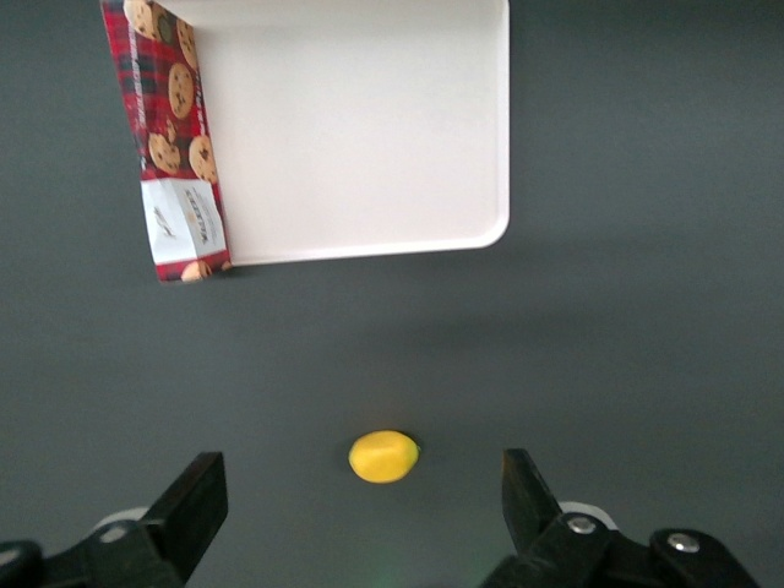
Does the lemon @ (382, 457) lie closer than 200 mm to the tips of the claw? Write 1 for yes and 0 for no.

0

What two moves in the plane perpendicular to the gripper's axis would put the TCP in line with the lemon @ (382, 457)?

1 mm to the left; 202 mm down

